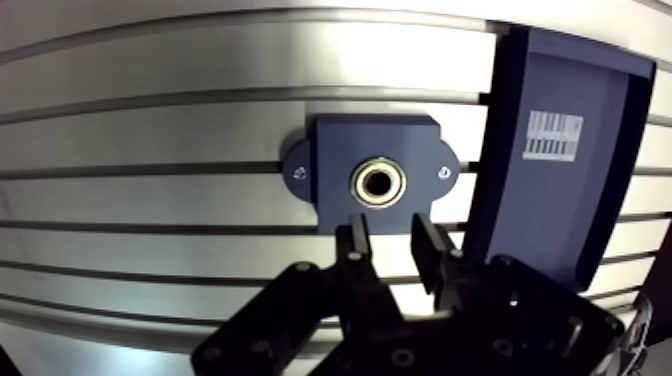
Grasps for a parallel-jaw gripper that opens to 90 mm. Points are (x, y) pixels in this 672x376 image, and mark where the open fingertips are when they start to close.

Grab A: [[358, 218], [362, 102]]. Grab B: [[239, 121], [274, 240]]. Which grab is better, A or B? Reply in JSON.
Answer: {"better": "A", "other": "misses"}

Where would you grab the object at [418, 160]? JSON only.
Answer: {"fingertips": [[361, 103], [373, 228]]}

